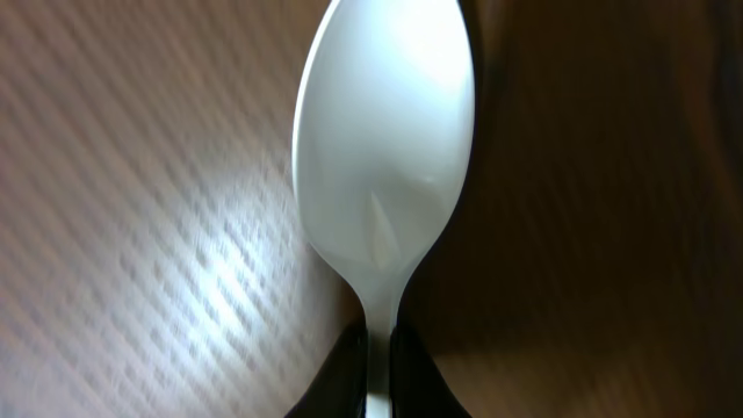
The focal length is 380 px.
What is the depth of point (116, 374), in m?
0.098
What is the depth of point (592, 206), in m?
0.088
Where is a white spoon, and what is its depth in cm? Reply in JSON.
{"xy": [386, 114], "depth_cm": 7.7}
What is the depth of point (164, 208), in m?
0.087
